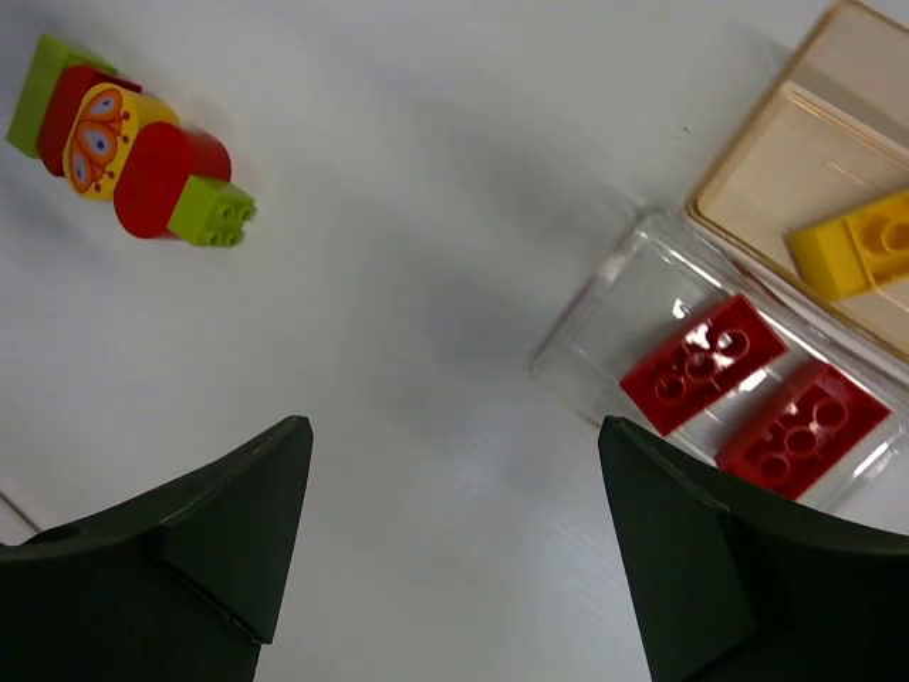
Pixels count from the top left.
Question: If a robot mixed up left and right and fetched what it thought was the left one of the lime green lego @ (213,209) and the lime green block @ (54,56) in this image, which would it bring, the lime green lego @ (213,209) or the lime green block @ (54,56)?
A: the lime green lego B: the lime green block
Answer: A: the lime green lego

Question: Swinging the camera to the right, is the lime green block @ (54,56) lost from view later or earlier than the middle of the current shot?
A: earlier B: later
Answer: A: earlier

